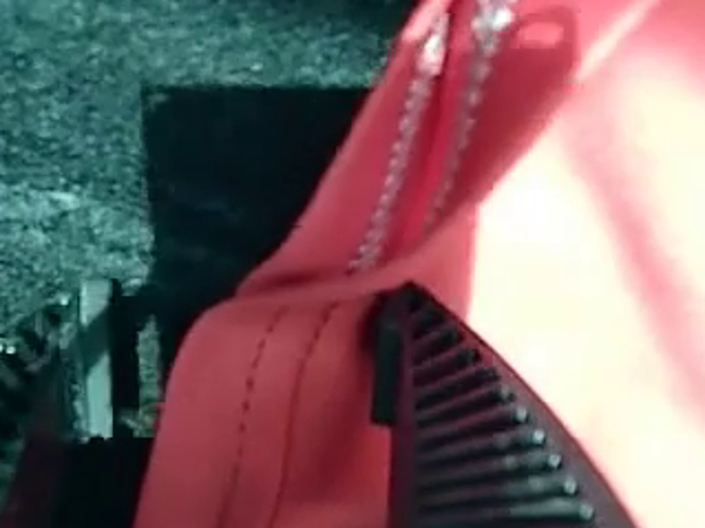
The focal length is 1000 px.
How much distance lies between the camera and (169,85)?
0.134 m

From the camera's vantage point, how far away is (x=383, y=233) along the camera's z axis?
0.424 feet

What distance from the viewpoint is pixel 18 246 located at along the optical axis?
139 mm

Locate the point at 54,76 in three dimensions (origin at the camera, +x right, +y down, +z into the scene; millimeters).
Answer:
(-40, -25, 130)

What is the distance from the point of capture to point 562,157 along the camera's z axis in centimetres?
13.6

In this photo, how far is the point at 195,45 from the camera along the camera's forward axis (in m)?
0.132

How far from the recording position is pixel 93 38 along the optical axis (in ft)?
0.424

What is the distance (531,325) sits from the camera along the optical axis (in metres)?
0.142

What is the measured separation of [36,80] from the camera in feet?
0.426

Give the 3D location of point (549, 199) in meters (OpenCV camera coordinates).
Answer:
(0.025, -0.009, 0.137)

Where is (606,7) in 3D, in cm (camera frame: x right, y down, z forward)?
(3.0, -3.0, 12.3)

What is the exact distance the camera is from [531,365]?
0.144m
